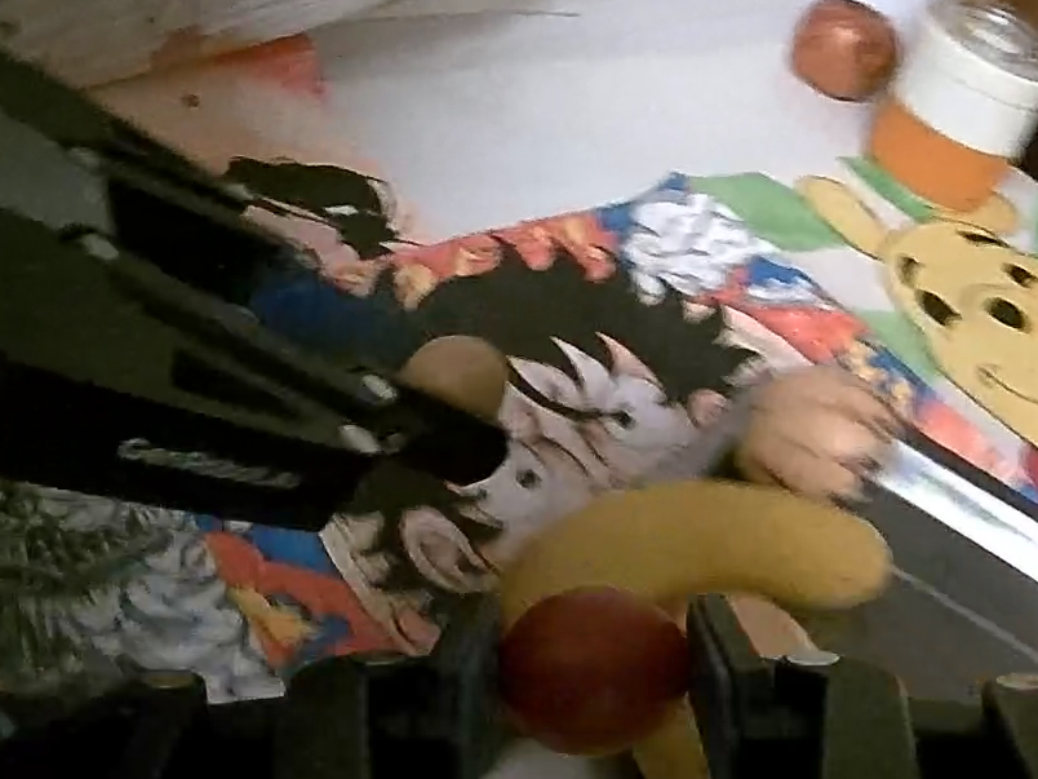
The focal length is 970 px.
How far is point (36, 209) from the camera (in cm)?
13.8
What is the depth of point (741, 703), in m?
0.10
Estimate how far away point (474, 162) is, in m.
0.41
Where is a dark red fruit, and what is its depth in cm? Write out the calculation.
Location: (594, 668)
Edge pixels: (594, 591), (594, 755)
Size in the image = 755 - 591 = 164 px
Actual size: about 2.3 cm
Depth = focal length * actual size / size in the image = 970 * 2.3 / 164 = 13.6 cm
